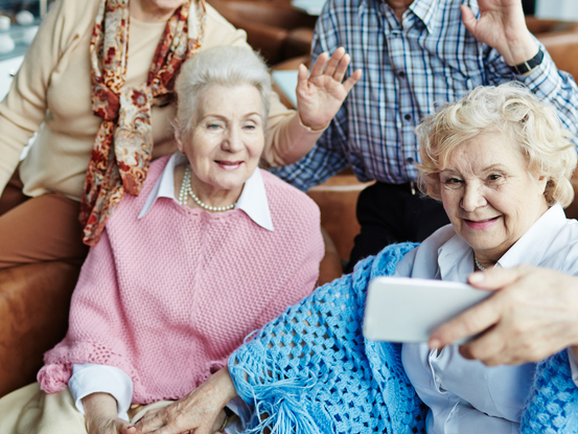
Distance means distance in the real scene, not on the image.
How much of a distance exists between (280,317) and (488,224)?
49 centimetres

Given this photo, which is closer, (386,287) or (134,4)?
(386,287)

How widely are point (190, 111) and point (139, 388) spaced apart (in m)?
0.60

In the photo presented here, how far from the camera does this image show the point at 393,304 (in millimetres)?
904

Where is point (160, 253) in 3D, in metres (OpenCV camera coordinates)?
(-0.28, 0.08, 1.79)

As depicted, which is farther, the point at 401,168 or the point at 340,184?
the point at 340,184

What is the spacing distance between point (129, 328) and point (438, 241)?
0.74 m

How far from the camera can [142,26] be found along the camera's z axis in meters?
2.03

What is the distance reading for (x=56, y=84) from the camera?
205cm

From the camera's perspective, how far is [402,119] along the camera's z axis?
204 cm

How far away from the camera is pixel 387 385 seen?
1.45 metres

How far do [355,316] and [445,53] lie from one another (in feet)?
2.57

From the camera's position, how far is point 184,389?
5.75ft

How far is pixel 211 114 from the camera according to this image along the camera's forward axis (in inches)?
67.1

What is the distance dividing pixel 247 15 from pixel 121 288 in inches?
154

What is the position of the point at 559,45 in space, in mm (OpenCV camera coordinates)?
(1469, -929, 4211)

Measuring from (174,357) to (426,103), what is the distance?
2.86 feet

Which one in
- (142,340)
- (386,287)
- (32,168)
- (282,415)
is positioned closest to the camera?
(386,287)

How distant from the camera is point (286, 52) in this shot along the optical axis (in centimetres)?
446

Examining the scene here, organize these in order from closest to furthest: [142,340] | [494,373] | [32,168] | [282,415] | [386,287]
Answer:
[386,287]
[494,373]
[282,415]
[142,340]
[32,168]

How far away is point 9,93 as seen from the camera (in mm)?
2124

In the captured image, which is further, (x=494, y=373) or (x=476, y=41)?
(x=476, y=41)

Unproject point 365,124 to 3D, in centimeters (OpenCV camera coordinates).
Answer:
(20, -24, 209)
